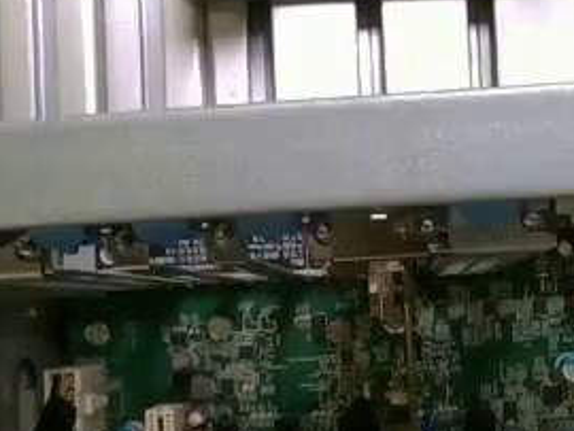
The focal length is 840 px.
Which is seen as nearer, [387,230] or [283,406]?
[387,230]

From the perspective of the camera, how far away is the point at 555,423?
258 mm

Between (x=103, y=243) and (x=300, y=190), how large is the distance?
61mm

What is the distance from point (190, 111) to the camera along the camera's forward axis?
127mm

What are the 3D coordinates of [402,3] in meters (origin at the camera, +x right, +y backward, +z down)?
(0.041, -0.303, -0.075)

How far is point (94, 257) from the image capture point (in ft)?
0.574

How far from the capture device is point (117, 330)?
28.3cm

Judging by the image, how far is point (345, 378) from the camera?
271mm

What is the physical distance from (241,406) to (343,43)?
0.132 metres

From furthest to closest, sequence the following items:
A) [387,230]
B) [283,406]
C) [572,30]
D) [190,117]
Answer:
[572,30] > [283,406] > [387,230] > [190,117]

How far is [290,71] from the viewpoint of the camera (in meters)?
0.304

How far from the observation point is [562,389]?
26.1 cm

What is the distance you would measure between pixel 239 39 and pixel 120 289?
0.101m

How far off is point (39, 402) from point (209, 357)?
0.188 ft

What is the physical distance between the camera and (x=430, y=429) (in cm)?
26.5

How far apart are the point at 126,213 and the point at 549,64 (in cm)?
21.1

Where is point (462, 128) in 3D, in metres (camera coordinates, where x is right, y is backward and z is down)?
(0.026, -0.122, -0.013)

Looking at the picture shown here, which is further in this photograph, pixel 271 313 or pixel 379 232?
pixel 271 313

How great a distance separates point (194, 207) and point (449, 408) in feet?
0.549

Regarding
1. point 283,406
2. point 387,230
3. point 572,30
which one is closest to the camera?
point 387,230

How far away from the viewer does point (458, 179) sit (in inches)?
4.79

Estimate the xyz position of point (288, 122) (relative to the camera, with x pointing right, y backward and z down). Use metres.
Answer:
(0.000, -0.125, -0.014)

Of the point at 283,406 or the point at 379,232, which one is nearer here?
the point at 379,232
